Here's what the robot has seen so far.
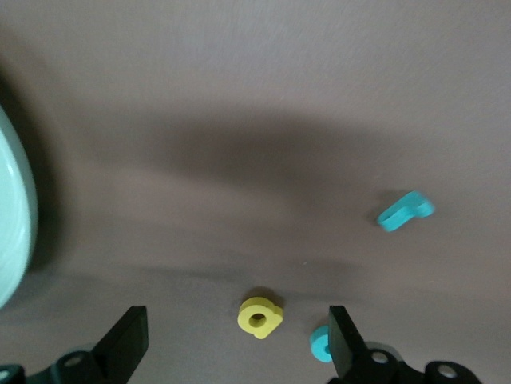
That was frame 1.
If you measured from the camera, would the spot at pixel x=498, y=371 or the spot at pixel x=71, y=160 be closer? the spot at pixel x=71, y=160
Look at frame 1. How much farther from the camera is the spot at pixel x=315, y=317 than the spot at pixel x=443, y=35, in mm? 59 mm
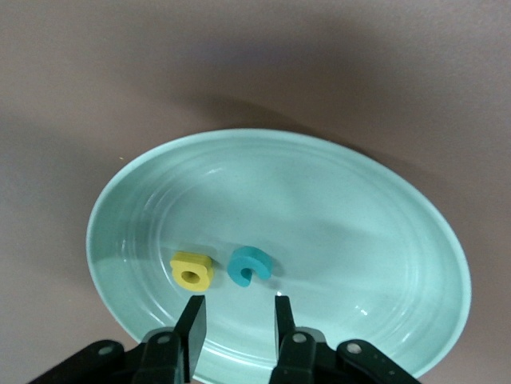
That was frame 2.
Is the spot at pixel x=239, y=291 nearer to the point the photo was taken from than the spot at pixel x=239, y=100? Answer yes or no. no
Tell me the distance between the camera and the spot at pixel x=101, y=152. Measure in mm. 163 mm
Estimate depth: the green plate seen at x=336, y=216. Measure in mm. 155 mm
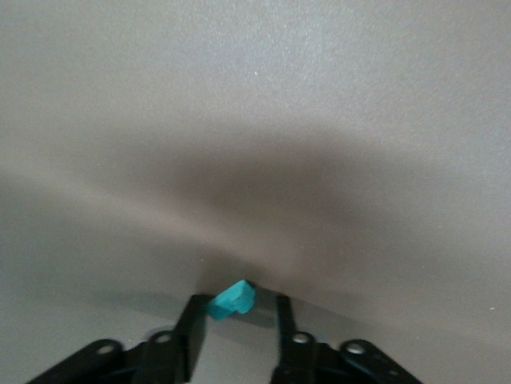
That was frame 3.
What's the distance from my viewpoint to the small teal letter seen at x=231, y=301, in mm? 143 mm
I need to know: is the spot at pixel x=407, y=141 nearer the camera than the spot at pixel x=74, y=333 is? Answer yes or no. yes
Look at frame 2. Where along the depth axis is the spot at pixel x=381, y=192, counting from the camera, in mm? 139 mm
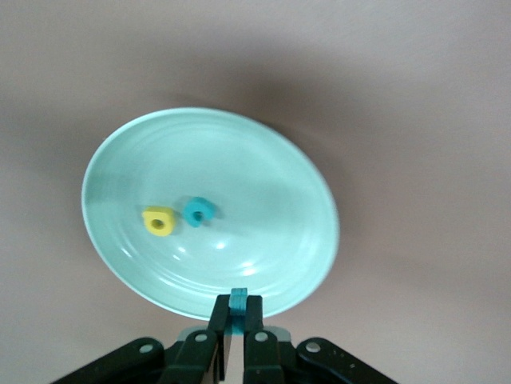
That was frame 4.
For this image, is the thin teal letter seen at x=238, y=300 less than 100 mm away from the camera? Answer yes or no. no
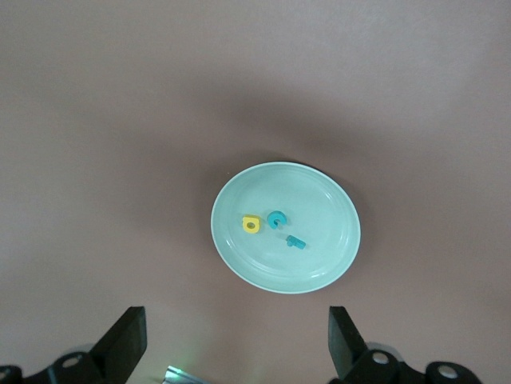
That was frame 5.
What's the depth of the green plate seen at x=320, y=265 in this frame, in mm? 435 mm
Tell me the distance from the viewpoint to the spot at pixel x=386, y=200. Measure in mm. 390 mm
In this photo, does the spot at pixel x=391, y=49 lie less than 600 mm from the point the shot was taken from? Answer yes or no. yes
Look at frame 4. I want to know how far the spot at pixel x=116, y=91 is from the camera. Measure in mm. 218 mm
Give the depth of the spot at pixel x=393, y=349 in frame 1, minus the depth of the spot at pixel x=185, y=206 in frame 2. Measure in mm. 40 mm
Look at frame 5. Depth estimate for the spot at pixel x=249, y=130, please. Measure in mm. 388 mm
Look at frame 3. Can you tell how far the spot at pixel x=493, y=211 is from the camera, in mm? 137 mm
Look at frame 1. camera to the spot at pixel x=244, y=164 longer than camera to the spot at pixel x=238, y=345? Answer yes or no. no
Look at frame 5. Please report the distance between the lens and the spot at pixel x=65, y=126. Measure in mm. 435 mm
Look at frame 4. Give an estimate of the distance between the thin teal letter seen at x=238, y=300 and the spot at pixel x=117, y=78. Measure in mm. 171 mm
